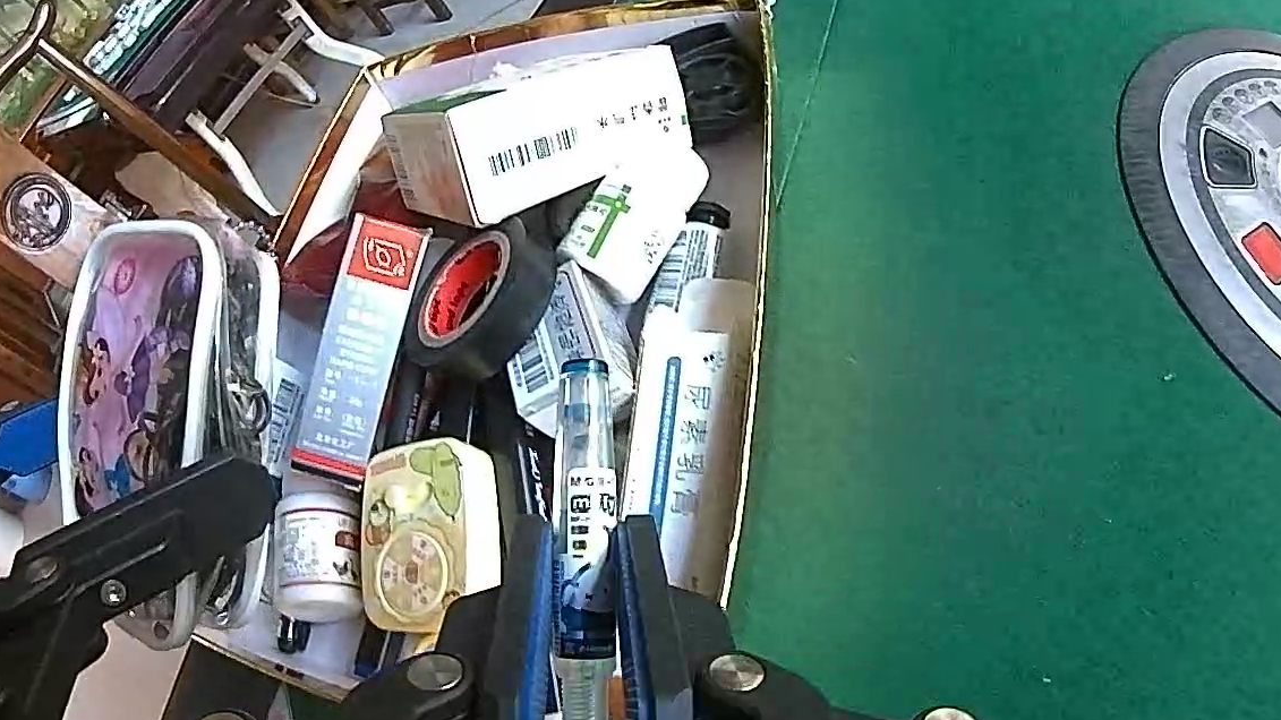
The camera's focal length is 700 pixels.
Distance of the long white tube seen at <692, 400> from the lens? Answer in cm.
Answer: ~20.5 centimeters
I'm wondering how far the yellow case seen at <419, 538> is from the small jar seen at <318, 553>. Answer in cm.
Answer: ~4.7 centimeters
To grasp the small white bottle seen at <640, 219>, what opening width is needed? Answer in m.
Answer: ~0.031 meters
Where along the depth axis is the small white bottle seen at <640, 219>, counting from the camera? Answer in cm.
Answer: ~22.2 centimeters
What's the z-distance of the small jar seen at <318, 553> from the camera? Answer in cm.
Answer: ~22.4 centimeters
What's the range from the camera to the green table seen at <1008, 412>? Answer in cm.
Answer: ~18.6 centimeters
